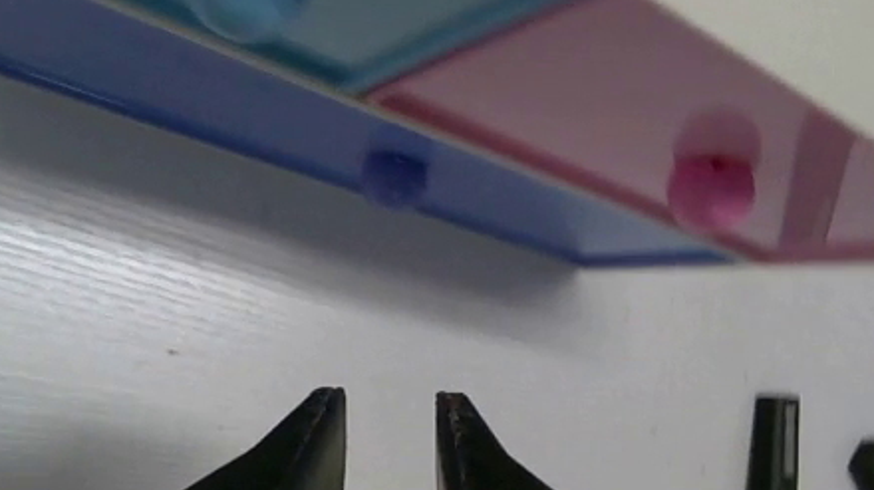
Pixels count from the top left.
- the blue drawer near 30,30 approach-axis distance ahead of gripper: 7.3 cm
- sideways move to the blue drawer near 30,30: left 7.9 cm
